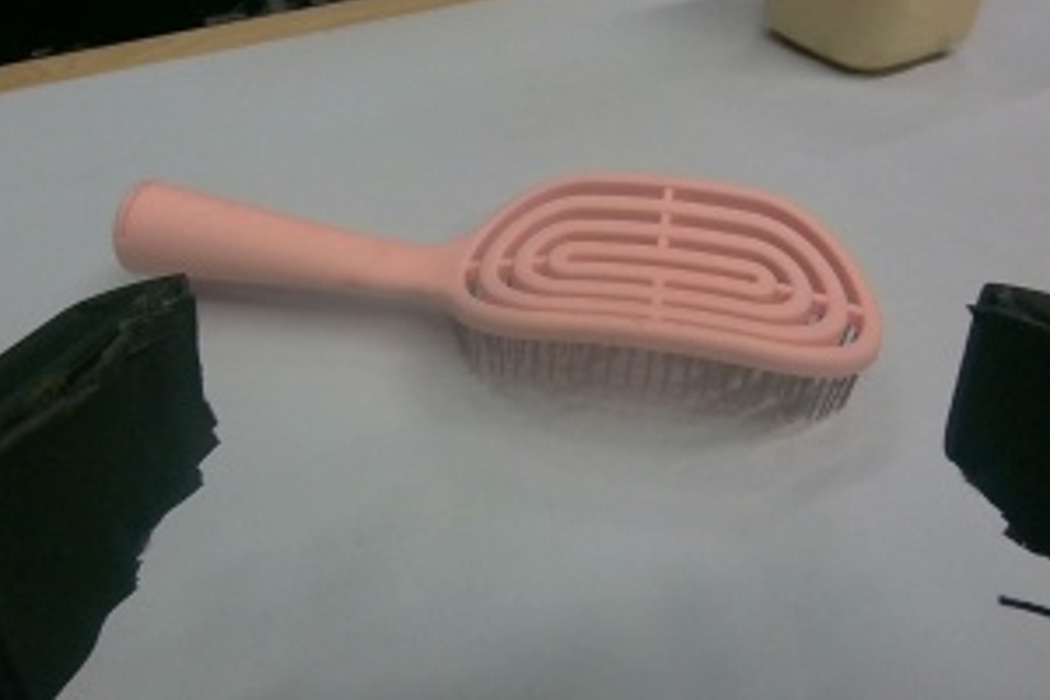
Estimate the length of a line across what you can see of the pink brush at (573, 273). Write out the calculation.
Actual span ≈ 22.1 cm
Edge pixels: (123, 203), (881, 321)
Span in pixels = sqrt((881 - 123)^2 + (321 - 203)^2) = 767 px
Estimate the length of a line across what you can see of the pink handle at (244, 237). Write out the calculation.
Actual span ≈ 10.6 cm
Edge pixels: (117, 222), (454, 264)
Span in pixels = sqrt((454 - 117)^2 + (264 - 222)^2) = 340 px
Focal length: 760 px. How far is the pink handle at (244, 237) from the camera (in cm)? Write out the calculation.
Distance = focal length * actual span / span in pixels = 760 * 10.6 / 340 = 23.7 cm
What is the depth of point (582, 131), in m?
0.33
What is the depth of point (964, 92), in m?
0.35
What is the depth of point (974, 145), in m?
0.32
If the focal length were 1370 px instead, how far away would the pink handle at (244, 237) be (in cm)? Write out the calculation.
Distance = focal length * actual span / span in pixels = 1370 * 10.6 / 340 = 42.7 cm
